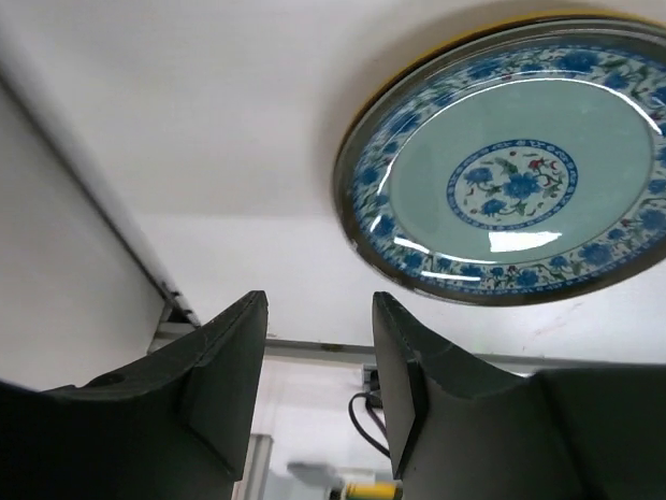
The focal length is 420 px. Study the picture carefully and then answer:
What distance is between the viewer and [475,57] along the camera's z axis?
0.13 metres

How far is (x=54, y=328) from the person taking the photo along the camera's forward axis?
294mm

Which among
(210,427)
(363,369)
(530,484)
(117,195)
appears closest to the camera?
(530,484)

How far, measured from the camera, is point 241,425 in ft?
0.36

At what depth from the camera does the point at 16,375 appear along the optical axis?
0.869ft

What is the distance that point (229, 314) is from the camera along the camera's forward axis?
0.385ft

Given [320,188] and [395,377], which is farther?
[320,188]

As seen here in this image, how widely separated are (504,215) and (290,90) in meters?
0.11

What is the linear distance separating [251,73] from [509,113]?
0.10 m

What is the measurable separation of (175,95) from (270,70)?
0.146ft

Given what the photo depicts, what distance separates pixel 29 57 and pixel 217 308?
199 mm

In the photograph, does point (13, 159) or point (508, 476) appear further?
point (13, 159)

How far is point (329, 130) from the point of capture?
0.18m

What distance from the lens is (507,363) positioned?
342mm

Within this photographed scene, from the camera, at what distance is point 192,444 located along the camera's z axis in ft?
0.24

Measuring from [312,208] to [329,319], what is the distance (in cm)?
12.1

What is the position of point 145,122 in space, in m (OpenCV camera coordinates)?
(-0.085, -0.058, 0.190)

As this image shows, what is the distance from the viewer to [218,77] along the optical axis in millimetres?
169

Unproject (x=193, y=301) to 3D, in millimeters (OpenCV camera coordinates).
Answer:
(-106, 39, 320)

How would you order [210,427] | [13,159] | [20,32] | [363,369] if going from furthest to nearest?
1. [363,369]
2. [13,159]
3. [20,32]
4. [210,427]

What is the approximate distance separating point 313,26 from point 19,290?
25.0 centimetres

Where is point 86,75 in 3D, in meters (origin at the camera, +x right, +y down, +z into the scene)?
(-0.103, -0.073, 0.175)

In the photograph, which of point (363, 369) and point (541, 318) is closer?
point (541, 318)
